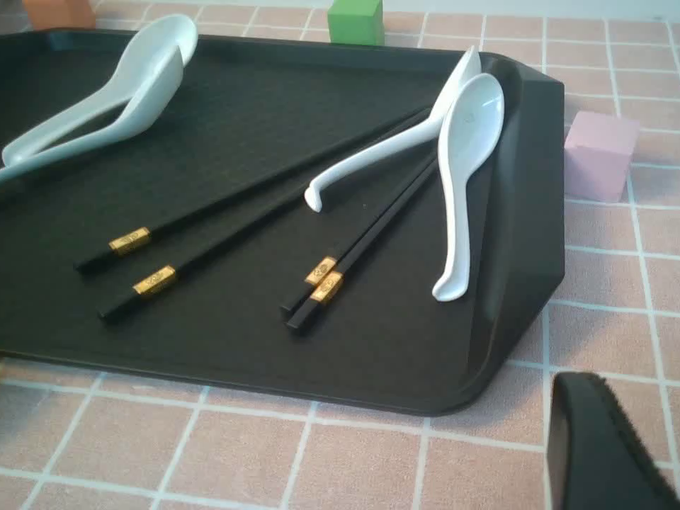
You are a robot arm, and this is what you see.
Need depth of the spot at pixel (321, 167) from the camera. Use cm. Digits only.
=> 39.3
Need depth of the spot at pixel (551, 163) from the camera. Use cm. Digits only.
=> 33.1
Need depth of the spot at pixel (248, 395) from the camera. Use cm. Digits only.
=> 28.1
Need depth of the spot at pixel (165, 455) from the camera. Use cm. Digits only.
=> 26.5
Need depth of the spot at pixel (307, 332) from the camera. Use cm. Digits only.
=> 30.0
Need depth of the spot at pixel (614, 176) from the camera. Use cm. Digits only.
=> 34.7
